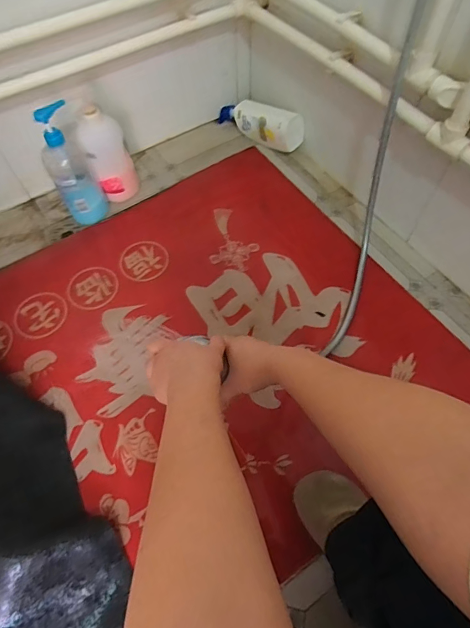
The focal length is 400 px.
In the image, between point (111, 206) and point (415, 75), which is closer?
point (415, 75)

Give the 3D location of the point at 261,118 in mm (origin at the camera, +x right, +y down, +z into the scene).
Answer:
(66, -493, 997)

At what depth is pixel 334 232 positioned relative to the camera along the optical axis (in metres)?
0.919

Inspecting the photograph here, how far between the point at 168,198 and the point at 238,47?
1.441ft

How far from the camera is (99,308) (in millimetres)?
821

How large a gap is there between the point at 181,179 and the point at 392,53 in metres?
0.515

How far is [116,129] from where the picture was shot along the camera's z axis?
86.0 cm

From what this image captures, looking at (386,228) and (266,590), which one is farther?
(386,228)

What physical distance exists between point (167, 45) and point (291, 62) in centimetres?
28.5

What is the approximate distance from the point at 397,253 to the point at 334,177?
0.264 metres

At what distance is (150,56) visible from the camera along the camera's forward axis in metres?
0.890

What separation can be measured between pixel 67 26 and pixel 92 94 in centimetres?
13.2

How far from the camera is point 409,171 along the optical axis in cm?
79.7

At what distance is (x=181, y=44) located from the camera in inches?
35.91

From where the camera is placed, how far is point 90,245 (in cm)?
91.0

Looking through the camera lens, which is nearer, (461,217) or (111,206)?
(461,217)

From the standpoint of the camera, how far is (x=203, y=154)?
1020mm

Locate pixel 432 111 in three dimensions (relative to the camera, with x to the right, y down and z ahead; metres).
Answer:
(0.328, -0.335, 0.656)

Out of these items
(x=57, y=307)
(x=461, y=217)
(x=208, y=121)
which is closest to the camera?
(x=461, y=217)

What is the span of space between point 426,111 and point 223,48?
57.6cm

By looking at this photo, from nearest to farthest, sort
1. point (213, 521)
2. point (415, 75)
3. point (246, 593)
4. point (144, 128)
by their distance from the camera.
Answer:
point (246, 593) → point (213, 521) → point (415, 75) → point (144, 128)

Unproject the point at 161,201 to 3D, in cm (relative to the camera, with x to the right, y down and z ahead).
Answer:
(-17.7, -26.9, 94.6)

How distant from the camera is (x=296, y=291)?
32.79 inches
